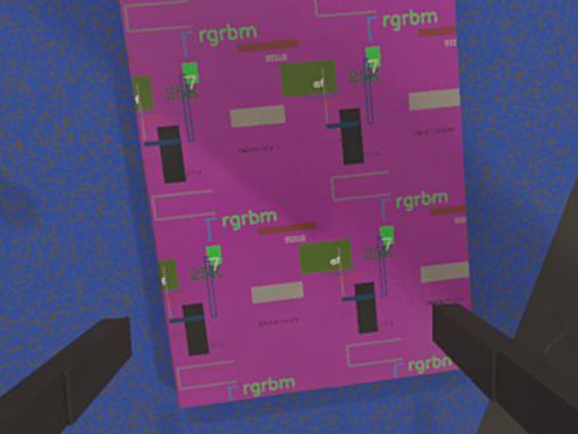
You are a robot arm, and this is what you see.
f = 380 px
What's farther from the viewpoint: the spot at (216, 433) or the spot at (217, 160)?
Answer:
spot at (216, 433)
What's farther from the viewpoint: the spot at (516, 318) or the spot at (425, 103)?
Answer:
spot at (516, 318)
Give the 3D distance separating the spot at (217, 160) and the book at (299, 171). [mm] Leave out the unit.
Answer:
35
